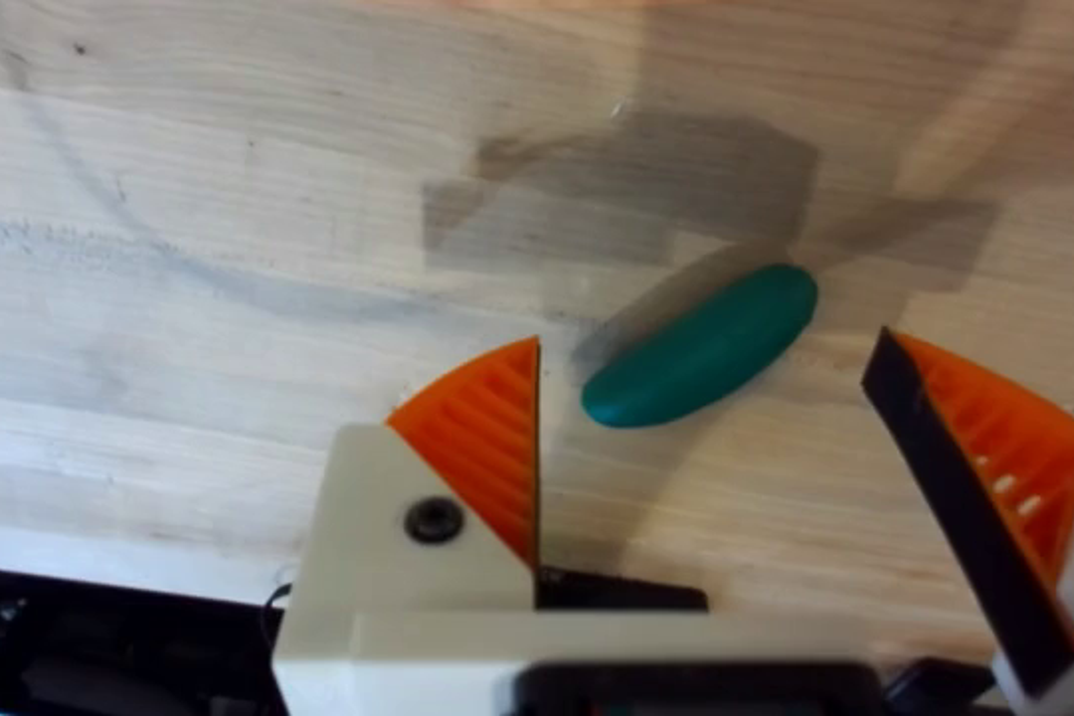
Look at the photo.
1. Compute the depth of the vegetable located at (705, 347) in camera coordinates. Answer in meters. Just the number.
0.244
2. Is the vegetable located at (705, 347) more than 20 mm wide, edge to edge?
yes
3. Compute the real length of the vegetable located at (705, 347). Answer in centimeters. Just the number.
8.6
